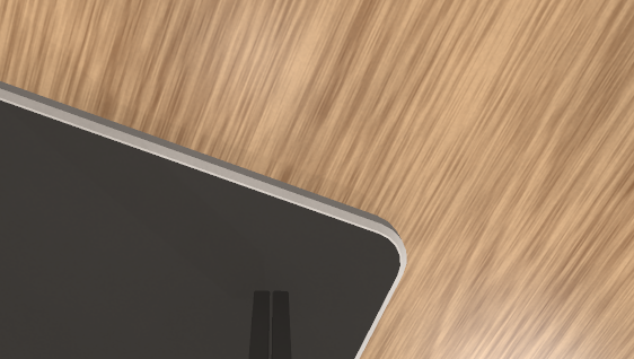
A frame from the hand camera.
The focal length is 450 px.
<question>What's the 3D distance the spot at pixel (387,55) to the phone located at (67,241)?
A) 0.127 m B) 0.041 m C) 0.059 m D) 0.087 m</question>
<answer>D</answer>
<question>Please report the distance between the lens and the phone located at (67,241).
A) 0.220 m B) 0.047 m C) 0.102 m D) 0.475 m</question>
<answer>C</answer>
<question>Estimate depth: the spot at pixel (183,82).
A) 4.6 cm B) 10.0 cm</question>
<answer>B</answer>
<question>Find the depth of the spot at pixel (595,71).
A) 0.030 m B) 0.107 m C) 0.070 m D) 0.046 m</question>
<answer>B</answer>
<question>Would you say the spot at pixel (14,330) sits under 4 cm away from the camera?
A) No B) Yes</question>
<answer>A</answer>
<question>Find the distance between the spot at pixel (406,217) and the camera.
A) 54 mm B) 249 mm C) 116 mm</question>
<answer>C</answer>
